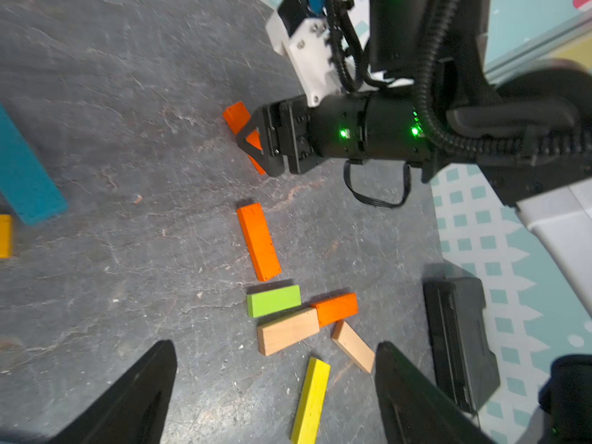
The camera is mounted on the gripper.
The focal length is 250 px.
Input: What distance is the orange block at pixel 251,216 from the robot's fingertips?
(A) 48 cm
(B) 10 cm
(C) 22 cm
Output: C
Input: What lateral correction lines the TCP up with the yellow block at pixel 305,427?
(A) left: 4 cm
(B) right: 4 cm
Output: B
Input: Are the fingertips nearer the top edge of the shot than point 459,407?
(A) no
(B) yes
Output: B
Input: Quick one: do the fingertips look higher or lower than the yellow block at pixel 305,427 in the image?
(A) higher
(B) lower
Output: A
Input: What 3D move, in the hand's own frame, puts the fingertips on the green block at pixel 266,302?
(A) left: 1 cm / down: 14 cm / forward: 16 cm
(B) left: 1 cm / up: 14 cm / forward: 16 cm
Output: A
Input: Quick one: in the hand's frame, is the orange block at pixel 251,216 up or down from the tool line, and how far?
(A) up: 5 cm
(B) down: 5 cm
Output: B
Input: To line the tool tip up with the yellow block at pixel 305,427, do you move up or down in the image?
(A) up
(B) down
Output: B
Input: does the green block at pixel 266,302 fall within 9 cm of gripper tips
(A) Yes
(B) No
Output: B
